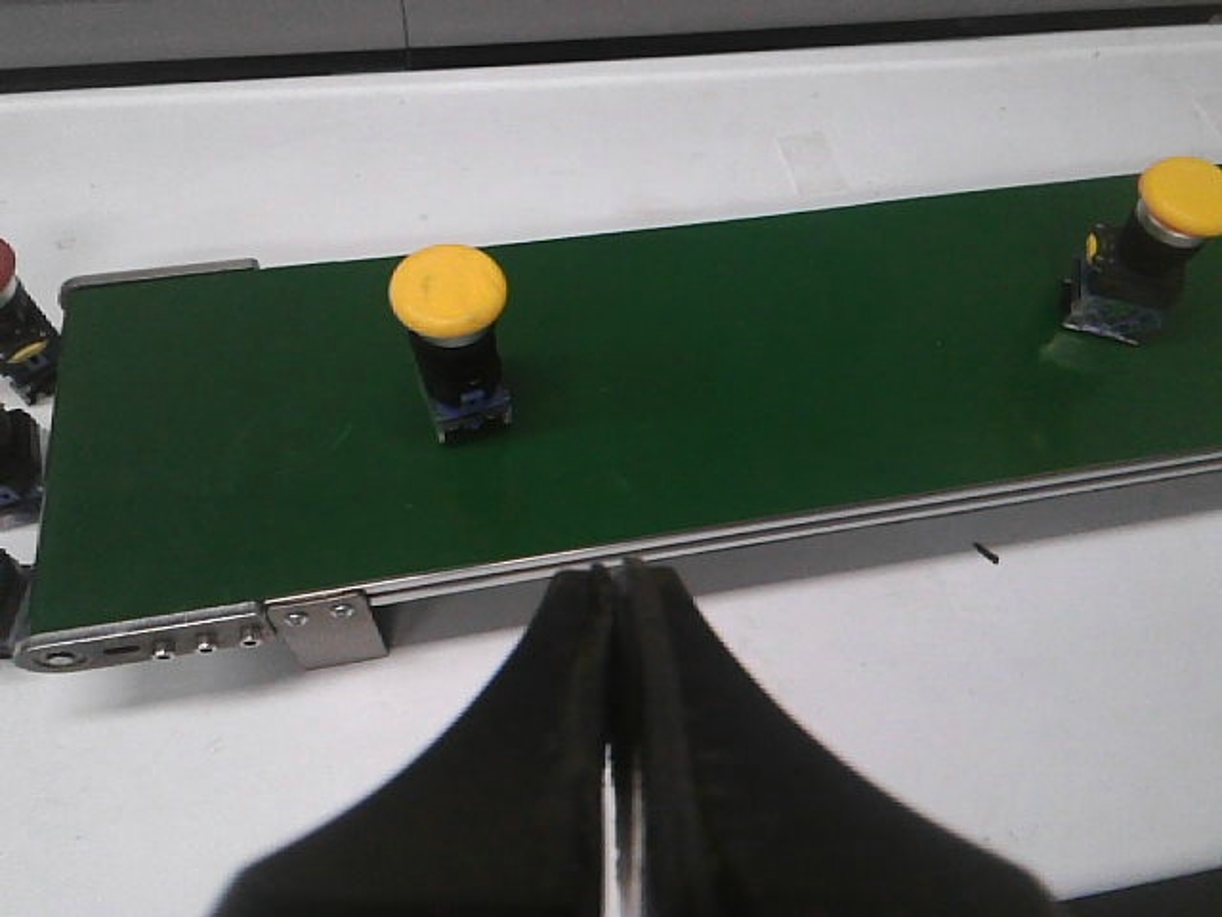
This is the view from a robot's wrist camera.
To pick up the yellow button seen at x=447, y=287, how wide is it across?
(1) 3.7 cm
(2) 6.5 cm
(1) 3.7 cm
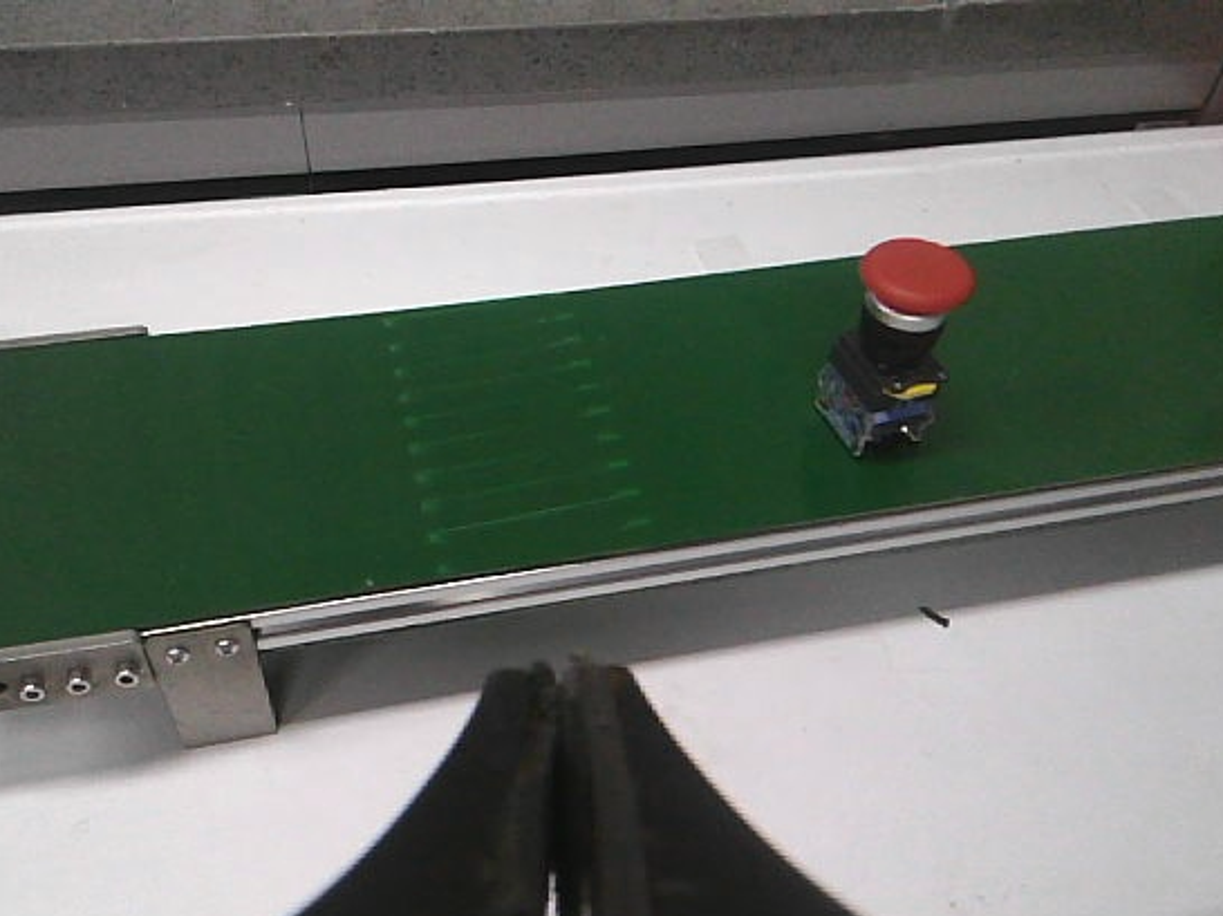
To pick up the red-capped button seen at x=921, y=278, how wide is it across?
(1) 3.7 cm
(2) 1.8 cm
(1) 3.7 cm
